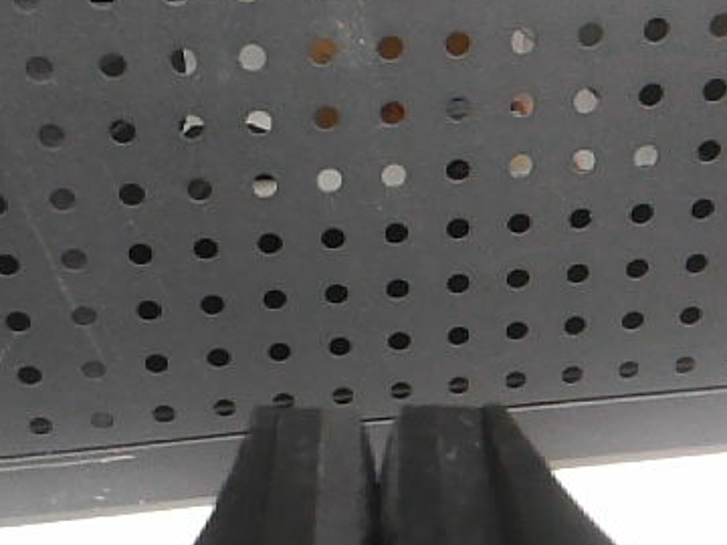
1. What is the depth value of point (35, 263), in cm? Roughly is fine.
25
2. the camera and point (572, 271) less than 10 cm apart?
No
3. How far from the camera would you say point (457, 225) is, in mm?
256
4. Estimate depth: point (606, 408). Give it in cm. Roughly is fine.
28
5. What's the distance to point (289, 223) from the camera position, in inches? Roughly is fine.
10
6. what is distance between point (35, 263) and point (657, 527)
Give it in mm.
181
